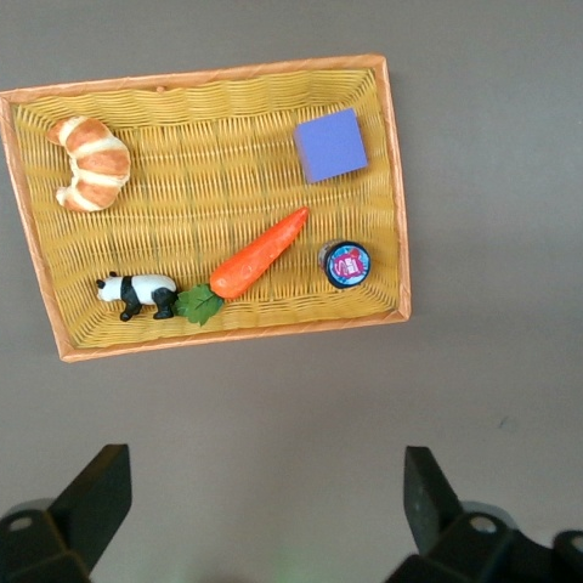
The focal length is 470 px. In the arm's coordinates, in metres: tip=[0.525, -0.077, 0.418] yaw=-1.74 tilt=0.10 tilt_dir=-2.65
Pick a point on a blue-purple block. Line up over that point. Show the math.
Blue-purple block: at (332, 151)
Where the gripper would land: (266, 291)
Gap right in the image: about 0.072 m
Gap up in the image: about 0.155 m
Image right, in the arm's axes = (cos(yaw), sin(yaw)) = (cos(-1.74), sin(-1.74)) = (-0.168, -0.986)
Image up, in the arm's axes = (-sin(yaw), cos(yaw)) = (0.986, -0.168)
Move = gap right * image right + gap up * image up = 0.072 * (-0.168, -0.986) + 0.155 * (0.986, -0.168) = (0.141, -0.097) m
Goal = tip + move = (0.525, -0.077) + (0.141, -0.097) = (0.666, -0.174) m
Distance to move = sqrt(0.141^2 + (-0.097)^2) = 0.171 m
Lined up before the move (within 0.02 m)? 0.171 >= 0.02, so no
